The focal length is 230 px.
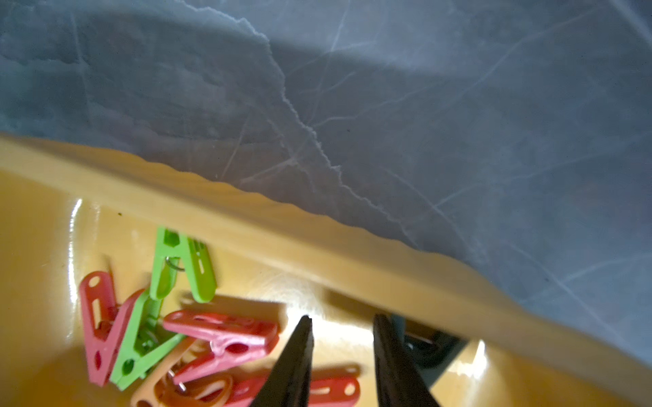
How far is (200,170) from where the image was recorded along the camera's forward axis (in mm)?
112

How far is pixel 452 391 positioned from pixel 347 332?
0.173 ft

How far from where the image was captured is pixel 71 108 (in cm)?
11.8

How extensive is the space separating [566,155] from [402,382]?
100 mm

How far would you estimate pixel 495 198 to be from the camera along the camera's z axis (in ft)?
0.312

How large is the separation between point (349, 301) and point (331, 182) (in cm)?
5.2

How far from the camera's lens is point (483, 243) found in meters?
0.098

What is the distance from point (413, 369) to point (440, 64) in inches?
4.01

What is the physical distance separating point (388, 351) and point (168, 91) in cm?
14.0

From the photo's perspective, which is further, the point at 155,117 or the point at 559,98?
the point at 155,117

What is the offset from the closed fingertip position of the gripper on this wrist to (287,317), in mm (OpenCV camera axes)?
(-23, 4, 16)

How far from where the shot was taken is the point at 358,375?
0.360 ft

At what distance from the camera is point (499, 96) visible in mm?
90

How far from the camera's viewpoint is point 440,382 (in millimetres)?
103

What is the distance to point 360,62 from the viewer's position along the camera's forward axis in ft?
0.314

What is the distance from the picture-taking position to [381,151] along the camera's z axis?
0.324 feet

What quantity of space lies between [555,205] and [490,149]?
0.033m

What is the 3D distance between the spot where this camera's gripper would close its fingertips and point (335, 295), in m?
0.014

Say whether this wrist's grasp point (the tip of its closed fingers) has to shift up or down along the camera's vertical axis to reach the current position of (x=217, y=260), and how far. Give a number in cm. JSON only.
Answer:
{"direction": "up", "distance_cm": 2.2}

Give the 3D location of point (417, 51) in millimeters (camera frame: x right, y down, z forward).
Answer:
(34, -56, 92)

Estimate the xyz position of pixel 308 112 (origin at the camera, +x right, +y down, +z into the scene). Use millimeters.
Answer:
(-11, -36, 101)

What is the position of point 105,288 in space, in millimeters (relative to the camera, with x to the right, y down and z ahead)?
(-122, 45, 122)

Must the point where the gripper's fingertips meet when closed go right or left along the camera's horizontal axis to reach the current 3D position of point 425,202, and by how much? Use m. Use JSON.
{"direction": "right", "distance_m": 0.039}

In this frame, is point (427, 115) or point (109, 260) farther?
point (109, 260)

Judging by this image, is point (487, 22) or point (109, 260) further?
point (109, 260)
